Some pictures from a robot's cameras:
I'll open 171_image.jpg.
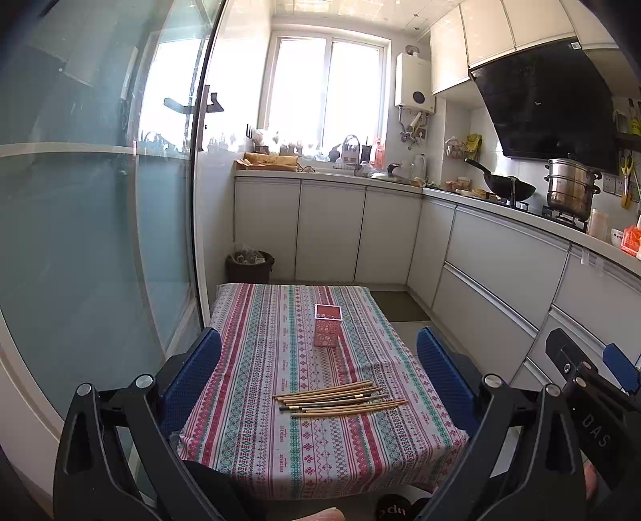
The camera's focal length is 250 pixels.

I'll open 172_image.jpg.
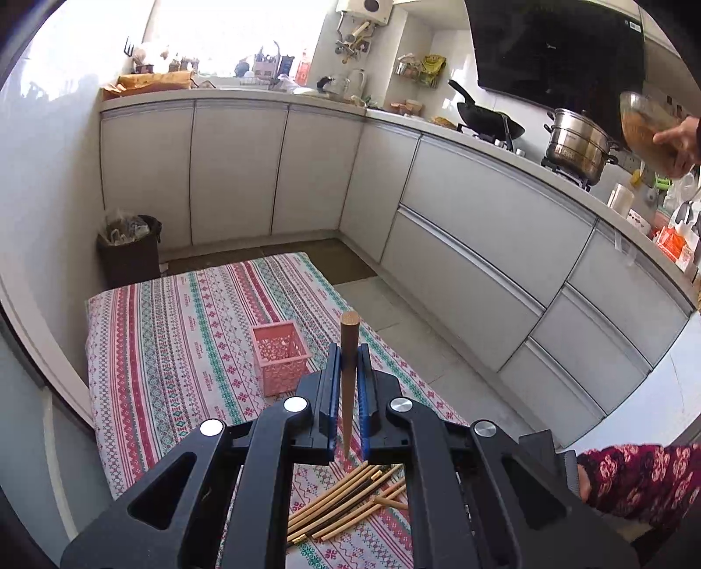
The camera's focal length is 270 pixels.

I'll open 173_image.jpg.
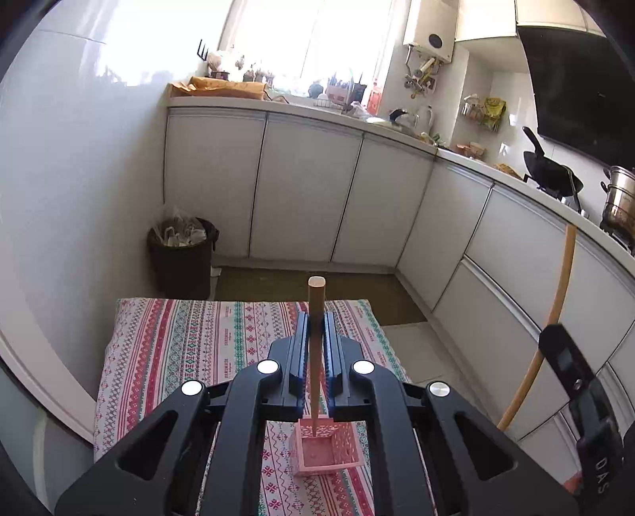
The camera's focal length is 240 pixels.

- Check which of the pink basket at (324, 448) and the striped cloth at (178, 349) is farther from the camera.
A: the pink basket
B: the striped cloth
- B
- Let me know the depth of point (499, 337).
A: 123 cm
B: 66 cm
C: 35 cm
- B
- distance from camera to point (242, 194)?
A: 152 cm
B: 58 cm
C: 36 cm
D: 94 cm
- D
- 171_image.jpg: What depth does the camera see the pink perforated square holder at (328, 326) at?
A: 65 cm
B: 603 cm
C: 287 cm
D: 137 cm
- A
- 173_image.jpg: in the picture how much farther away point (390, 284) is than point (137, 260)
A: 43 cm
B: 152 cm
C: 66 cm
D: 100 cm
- C
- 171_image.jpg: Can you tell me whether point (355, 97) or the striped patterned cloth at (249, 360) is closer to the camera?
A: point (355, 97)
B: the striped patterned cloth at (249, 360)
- B
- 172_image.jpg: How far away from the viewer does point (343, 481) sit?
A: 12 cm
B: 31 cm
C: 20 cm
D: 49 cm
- B
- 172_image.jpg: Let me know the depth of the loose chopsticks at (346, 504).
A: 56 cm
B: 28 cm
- B
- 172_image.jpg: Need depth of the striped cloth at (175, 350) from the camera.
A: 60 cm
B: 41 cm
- B
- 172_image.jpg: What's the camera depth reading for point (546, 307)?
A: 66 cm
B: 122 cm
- A
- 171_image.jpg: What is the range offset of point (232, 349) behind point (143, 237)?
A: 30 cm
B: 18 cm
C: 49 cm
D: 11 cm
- A
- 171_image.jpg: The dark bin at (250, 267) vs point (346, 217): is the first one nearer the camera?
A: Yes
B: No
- A
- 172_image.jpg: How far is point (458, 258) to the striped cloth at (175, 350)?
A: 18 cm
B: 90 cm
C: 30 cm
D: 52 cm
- B
